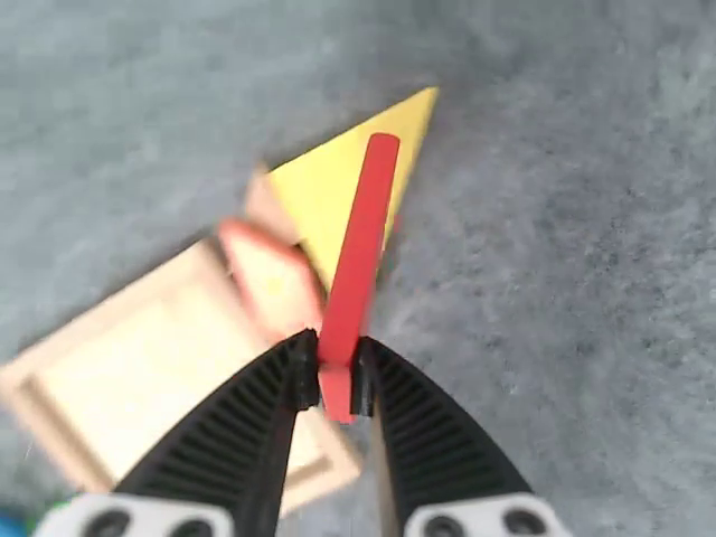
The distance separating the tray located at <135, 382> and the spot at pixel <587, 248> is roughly 8.1 in.
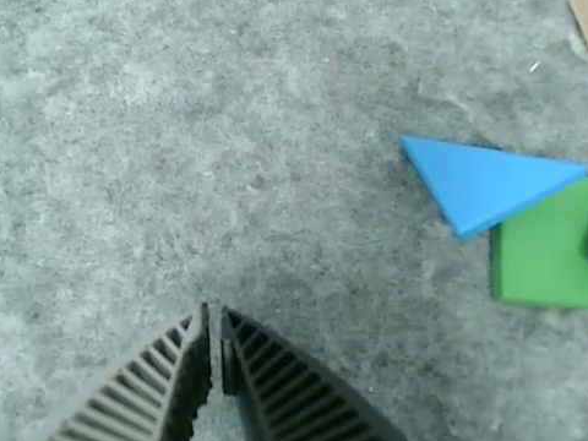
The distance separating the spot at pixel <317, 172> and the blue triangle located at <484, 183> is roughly 1.6 in.
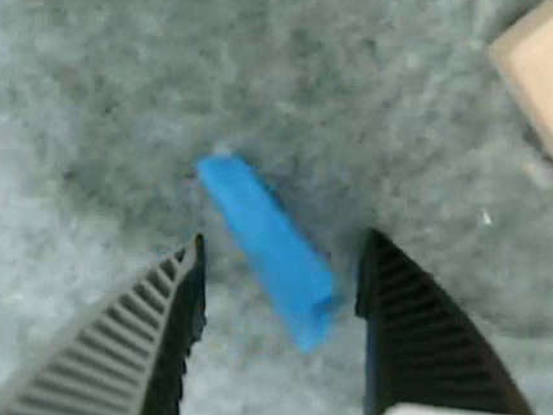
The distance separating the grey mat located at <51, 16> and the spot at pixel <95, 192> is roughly 1.4 in.
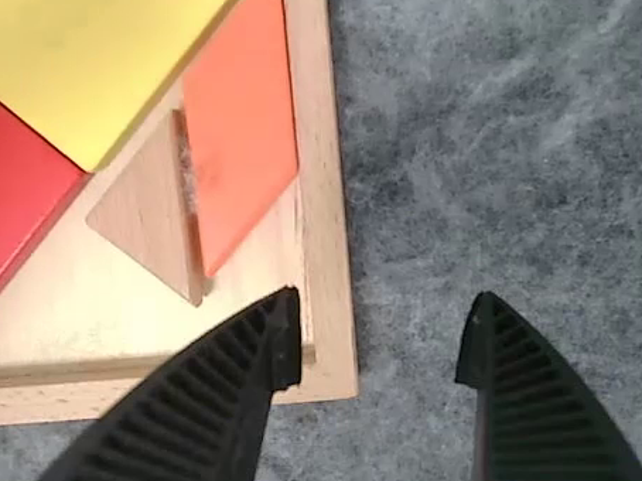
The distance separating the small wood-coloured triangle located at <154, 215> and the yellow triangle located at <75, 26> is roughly 2.0 in.
